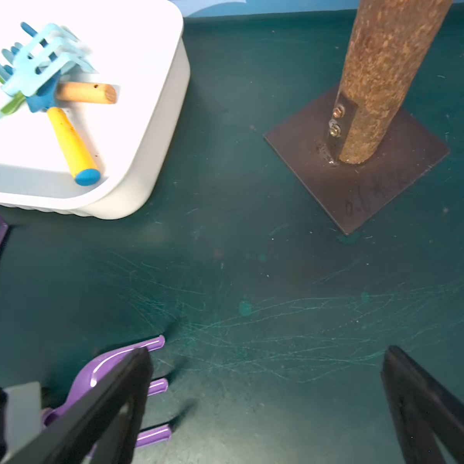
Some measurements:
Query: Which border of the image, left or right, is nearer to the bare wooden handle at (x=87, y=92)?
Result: left
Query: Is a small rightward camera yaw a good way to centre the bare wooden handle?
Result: no
